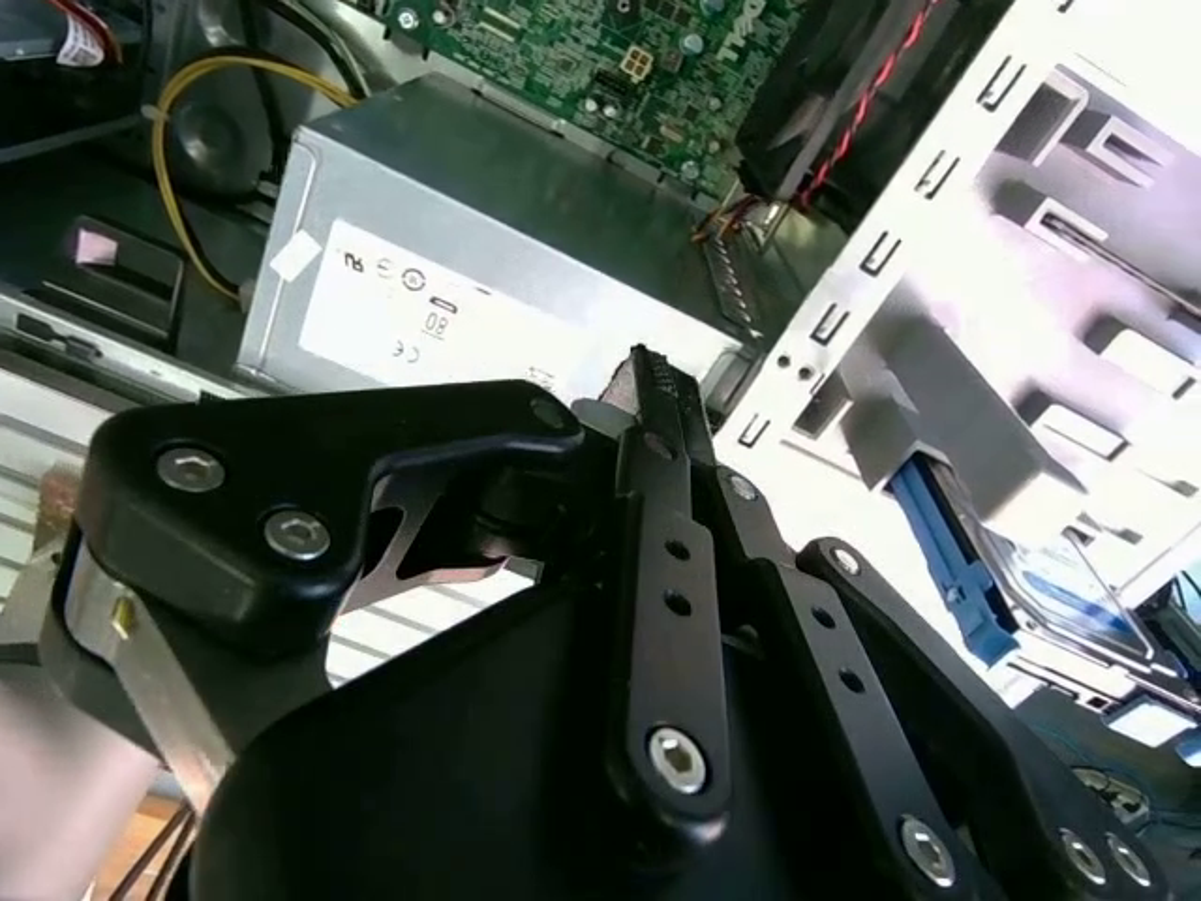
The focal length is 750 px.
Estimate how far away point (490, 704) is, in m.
0.072
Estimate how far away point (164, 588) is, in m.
0.074
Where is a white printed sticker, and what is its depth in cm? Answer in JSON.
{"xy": [395, 318], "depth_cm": 21.6}
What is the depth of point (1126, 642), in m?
0.305
